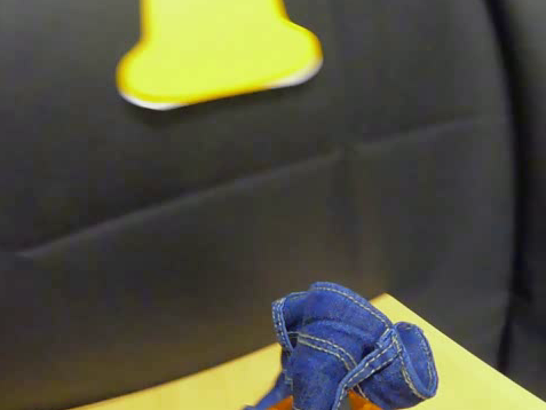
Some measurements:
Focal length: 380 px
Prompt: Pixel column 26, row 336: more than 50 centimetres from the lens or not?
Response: no

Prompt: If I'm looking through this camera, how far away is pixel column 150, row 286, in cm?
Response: 34.3 centimetres

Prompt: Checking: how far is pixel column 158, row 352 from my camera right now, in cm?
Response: 37.0 centimetres

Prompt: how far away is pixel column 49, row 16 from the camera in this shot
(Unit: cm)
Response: 22.4 centimetres

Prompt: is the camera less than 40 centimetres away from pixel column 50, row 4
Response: yes

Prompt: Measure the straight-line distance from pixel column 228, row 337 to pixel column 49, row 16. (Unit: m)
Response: 0.411 metres

